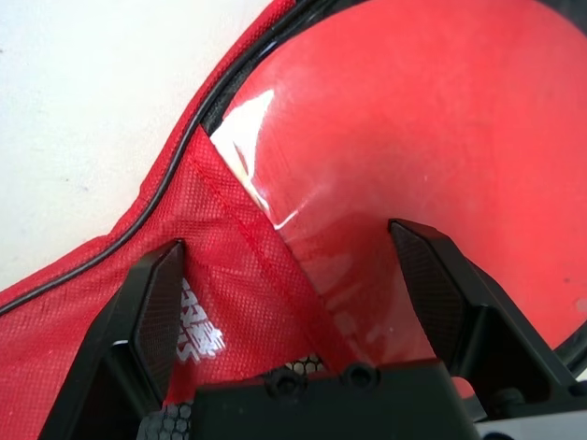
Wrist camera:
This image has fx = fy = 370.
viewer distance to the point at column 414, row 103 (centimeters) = 13.5
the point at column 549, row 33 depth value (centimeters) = 13.9
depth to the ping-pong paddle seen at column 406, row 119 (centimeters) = 13.3
